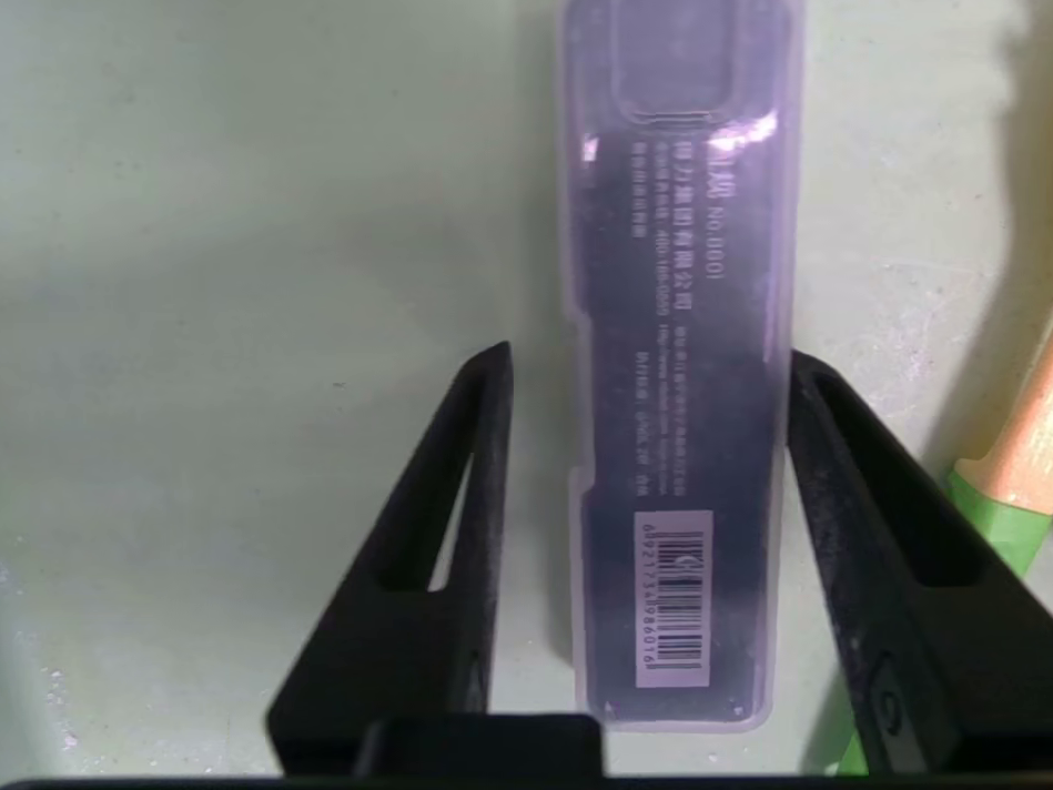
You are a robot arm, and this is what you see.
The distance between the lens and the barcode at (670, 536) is 12 centimetres.
